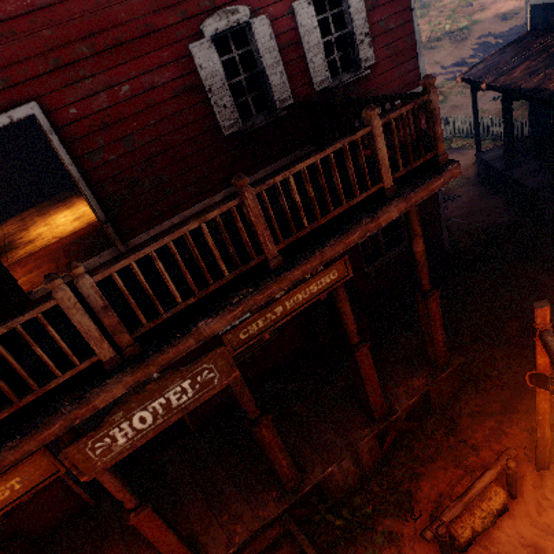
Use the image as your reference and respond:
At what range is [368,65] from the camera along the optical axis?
29.2 feet

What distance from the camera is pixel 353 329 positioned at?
6795mm

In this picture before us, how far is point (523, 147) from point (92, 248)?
47.2 ft

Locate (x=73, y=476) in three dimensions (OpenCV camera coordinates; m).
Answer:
(-3.82, 3.79, 8.01)

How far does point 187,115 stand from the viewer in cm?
750

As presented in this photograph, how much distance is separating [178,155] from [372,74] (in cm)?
427

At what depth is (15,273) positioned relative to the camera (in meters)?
8.54

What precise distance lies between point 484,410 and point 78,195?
11842 millimetres

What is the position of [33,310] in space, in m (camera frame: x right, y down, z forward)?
(-2.23, 0.34, 4.11)

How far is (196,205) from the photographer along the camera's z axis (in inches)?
312

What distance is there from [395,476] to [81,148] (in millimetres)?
7452

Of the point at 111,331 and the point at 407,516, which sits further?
the point at 407,516

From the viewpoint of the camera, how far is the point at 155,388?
4755mm

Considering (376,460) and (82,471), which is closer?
(82,471)

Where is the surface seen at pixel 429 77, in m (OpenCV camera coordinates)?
(1.93, -2.45, 5.76)

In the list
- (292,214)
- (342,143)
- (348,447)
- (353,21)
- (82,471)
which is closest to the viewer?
(82,471)

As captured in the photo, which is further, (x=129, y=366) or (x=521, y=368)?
(x=521, y=368)

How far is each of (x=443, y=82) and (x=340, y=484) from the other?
90.0ft

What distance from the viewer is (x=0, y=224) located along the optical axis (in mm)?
13586

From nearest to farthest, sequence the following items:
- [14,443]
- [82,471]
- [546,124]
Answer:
1. [14,443]
2. [82,471]
3. [546,124]

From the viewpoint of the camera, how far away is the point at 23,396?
168 inches

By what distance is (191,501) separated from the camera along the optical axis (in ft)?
24.5

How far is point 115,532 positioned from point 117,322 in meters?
5.18
